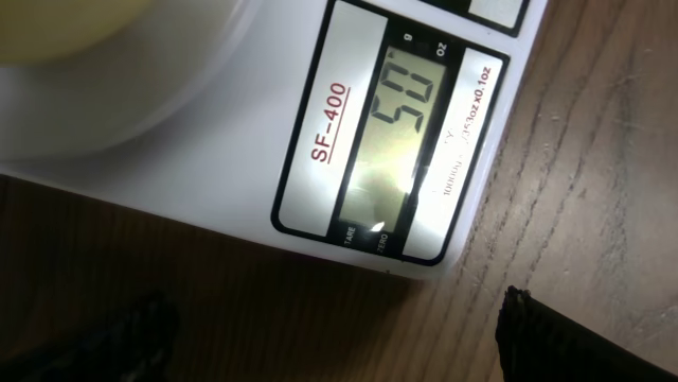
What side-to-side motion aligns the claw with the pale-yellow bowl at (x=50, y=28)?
0.062m left or so.
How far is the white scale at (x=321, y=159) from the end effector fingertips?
About 0.043m.
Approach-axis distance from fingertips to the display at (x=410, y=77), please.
Roughly 0.033m.
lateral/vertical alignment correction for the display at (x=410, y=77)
0.021m right and 0.058m up, then it's aligned.
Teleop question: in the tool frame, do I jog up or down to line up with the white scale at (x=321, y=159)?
It's up in the gripper's frame.
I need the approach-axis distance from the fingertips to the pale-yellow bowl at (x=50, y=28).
Roughly 0.011m.
